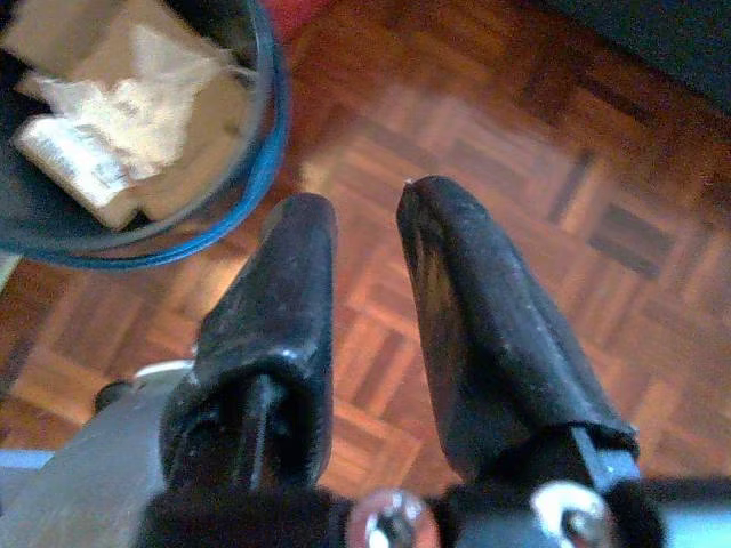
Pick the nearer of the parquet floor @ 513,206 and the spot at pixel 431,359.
the spot at pixel 431,359
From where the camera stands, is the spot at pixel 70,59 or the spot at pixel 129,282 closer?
the spot at pixel 70,59
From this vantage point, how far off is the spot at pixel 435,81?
664 mm
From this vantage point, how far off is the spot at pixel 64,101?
463 mm
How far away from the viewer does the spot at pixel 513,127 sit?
681 mm
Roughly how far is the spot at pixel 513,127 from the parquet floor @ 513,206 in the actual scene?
118 mm
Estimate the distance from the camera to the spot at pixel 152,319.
625 mm
